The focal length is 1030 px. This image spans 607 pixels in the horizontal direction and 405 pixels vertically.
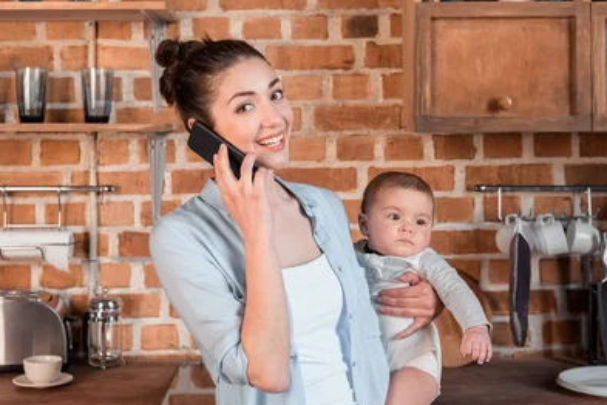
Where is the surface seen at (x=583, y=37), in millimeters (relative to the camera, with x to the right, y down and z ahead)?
(671, -394, 2480)

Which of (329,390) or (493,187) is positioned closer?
(329,390)

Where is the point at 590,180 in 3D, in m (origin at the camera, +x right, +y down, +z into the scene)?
(0.78, -0.06, 2.81)

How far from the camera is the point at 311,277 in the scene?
67.9 inches

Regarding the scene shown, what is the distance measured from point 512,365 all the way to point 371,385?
3.22 ft

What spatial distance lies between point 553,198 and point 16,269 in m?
1.48

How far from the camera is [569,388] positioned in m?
2.33

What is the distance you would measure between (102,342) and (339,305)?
3.66 feet

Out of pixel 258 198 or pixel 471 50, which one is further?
pixel 471 50

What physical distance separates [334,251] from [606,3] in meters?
1.12

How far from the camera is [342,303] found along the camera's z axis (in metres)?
1.75

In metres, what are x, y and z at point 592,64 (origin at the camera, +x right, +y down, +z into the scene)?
(0.70, -0.33, 2.49)

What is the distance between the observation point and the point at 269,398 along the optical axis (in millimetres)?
1632

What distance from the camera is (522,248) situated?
2591 mm

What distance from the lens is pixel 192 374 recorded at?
2.53 metres

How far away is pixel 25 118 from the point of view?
8.44ft

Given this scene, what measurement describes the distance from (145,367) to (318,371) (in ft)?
3.59

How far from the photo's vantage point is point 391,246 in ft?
7.21

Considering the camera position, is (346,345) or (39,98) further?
(39,98)

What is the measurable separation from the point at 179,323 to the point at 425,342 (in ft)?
2.91

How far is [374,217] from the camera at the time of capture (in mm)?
2206
